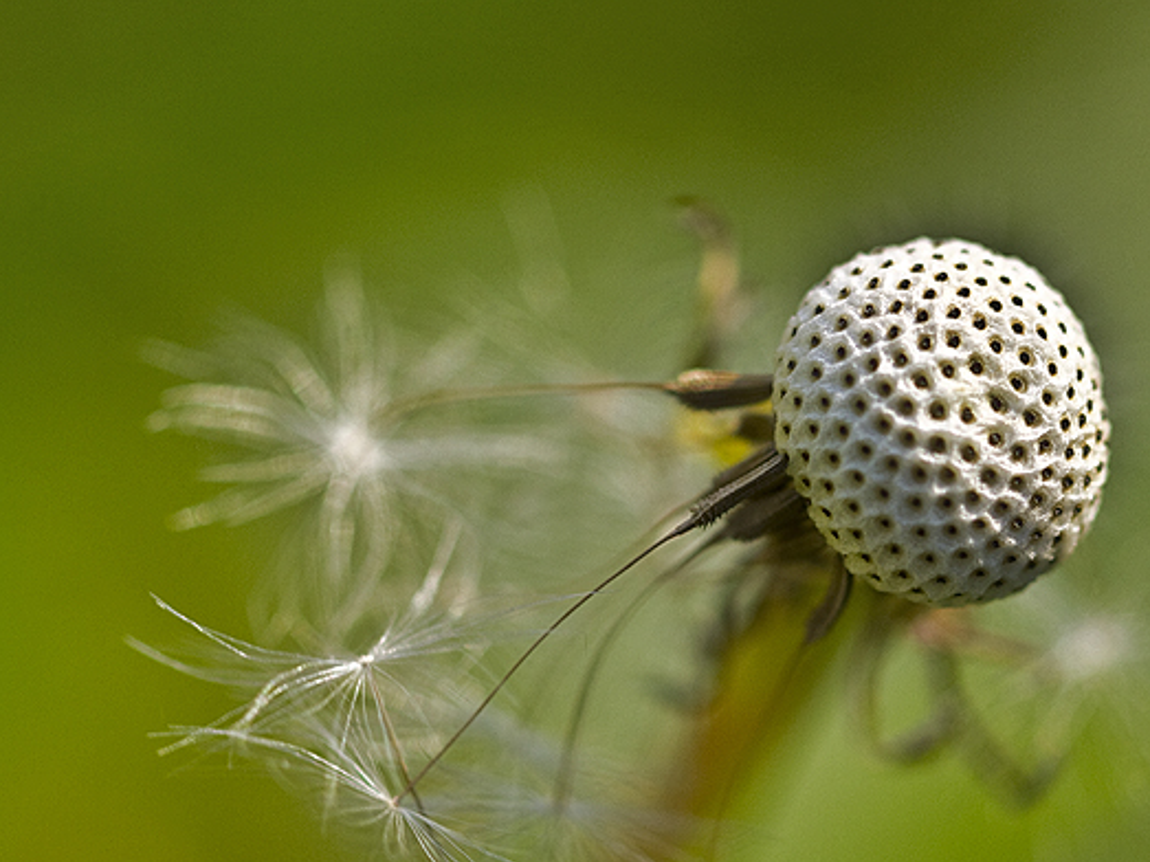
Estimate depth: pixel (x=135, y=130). Roughly 0.104 metres.
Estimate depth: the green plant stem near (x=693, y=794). Roughly 0.073 metres.
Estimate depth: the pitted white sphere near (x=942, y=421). Roughly 0.055 metres.
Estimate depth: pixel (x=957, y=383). Roughly 0.056 metres.
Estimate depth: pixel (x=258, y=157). Roughly 0.106 metres.
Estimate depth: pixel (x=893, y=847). Roughly 0.098 metres.
